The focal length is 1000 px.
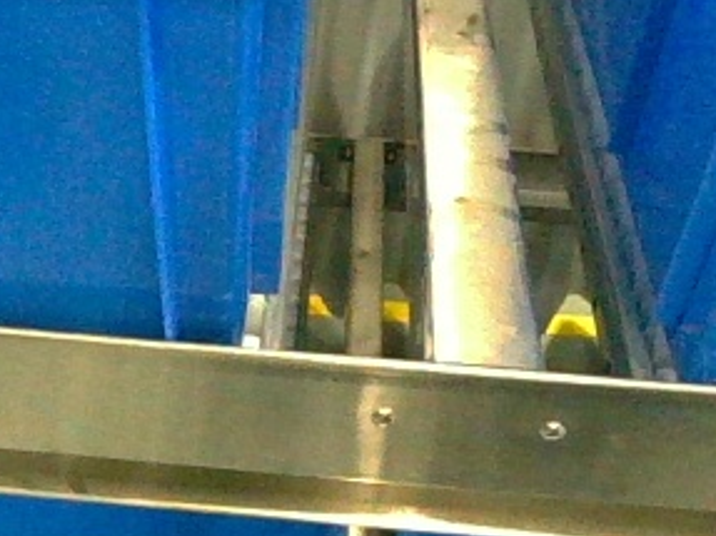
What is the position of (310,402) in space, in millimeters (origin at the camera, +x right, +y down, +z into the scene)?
(-15, 42, 311)

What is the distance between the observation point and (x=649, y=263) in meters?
0.364

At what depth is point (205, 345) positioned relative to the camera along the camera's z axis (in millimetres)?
298

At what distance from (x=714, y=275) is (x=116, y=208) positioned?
0.188 m

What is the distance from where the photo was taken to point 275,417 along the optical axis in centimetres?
31.5

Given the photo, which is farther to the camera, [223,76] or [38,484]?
[38,484]

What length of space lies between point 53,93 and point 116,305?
86 mm

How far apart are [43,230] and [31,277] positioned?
2.3cm

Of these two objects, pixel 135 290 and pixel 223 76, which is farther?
pixel 135 290

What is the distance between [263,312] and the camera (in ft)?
1.077

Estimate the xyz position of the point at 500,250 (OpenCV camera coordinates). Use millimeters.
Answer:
(48, -6, 347)

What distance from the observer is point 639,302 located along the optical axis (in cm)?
36.1

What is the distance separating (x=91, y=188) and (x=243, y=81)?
60 mm

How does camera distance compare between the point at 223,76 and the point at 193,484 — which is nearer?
the point at 223,76

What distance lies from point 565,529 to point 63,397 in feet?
0.566

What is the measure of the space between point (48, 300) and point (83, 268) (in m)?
0.021

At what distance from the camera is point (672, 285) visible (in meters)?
0.341

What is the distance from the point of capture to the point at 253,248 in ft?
1.016

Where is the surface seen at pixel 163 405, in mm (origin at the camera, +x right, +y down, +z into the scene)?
(-62, 43, 311)

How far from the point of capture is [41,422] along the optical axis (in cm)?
31.8

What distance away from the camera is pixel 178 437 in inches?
12.56
